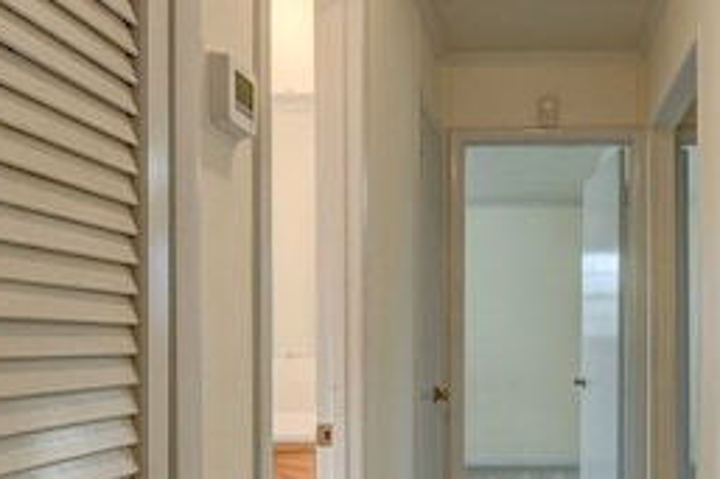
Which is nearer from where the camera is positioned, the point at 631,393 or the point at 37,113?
the point at 37,113

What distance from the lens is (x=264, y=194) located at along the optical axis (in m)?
1.46

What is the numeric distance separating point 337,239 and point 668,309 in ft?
6.22

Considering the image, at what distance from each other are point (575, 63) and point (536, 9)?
515 millimetres

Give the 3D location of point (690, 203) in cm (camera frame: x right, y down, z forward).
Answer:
(150, -17, 363)

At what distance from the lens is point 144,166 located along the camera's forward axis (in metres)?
0.93

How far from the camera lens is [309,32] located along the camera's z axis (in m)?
3.02

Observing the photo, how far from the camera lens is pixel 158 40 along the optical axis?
0.98m

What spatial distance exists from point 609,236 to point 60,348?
3512 mm

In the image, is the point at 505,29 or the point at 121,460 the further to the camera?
the point at 505,29

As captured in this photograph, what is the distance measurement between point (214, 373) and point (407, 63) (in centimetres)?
195

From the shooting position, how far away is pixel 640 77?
3666 millimetres

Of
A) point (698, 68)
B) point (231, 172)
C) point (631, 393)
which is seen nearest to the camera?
point (231, 172)

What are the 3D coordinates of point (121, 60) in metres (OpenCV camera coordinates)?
(-0.23, -0.17, 0.91)

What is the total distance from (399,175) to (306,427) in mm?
857

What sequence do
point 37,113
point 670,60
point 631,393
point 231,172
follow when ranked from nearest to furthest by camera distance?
1. point 37,113
2. point 231,172
3. point 670,60
4. point 631,393

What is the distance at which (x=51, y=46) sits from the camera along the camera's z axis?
31.4 inches

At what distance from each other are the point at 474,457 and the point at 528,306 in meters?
1.45

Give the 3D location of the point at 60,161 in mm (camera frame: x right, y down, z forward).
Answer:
(-254, -62, 799)

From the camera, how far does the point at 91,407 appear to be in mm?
816

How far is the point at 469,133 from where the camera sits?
3776 mm

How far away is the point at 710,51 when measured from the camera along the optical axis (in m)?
2.25
